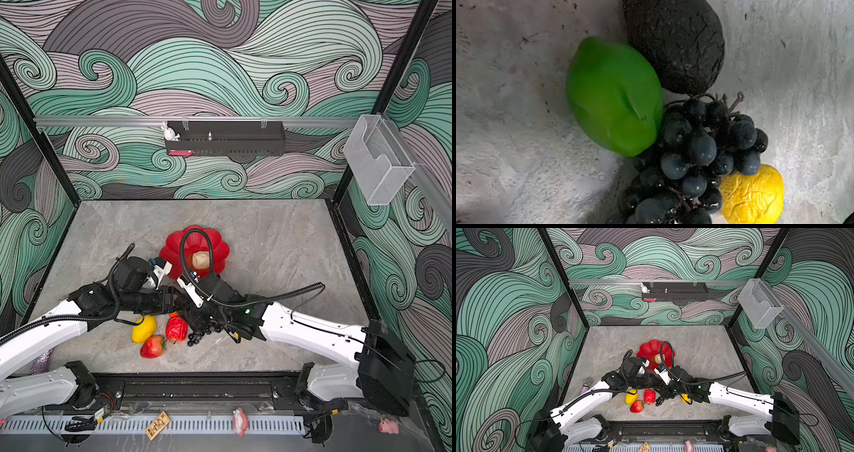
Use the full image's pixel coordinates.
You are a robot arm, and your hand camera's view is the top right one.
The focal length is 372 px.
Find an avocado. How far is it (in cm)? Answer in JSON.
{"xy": [675, 26], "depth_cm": 22.2}
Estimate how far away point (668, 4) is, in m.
0.226
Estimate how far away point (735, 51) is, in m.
0.332
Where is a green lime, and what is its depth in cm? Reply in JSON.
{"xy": [614, 95], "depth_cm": 20.1}
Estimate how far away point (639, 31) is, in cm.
22.7
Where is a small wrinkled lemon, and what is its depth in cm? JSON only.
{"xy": [751, 196], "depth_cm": 28.5}
